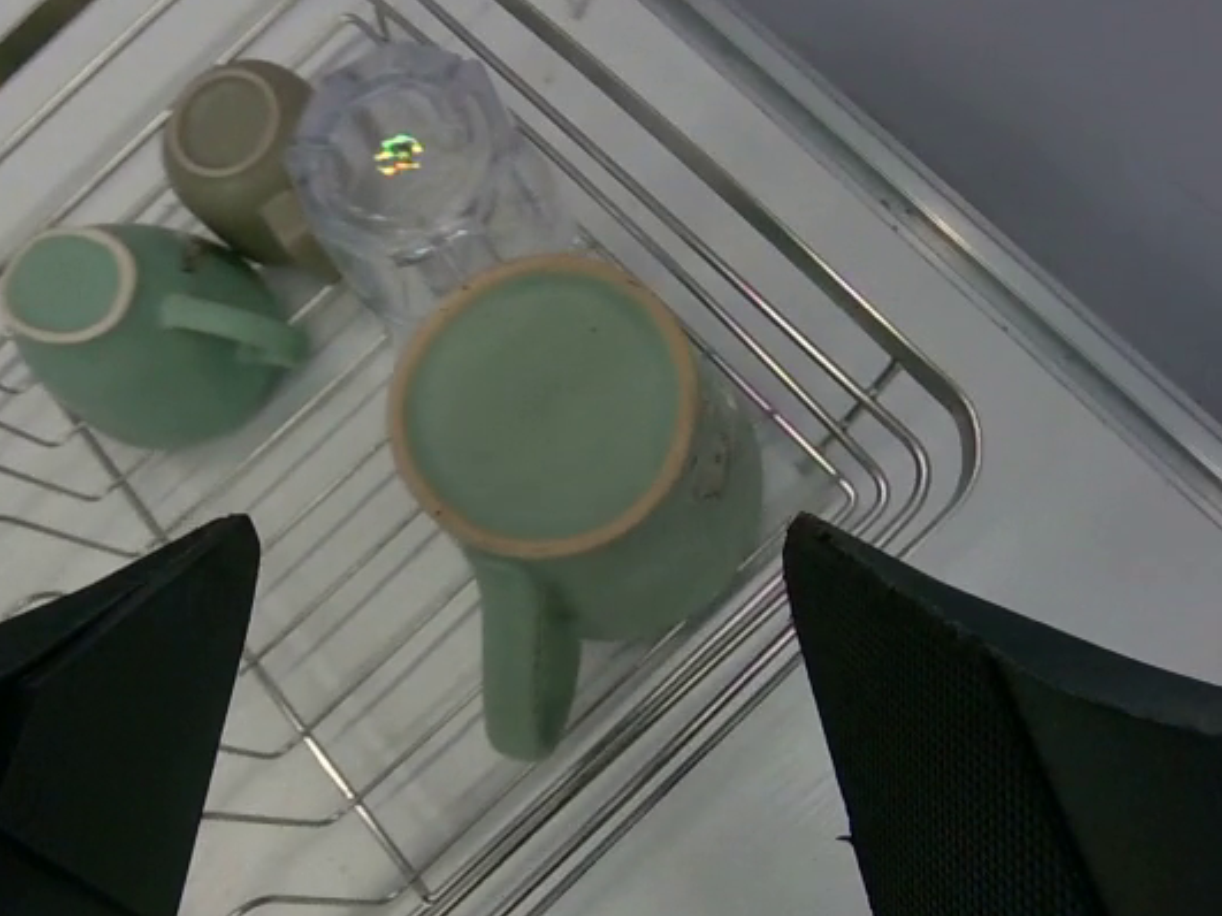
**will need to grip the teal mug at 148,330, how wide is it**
about 0.09 meters

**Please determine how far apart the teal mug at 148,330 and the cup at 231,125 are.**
about 0.08 meters

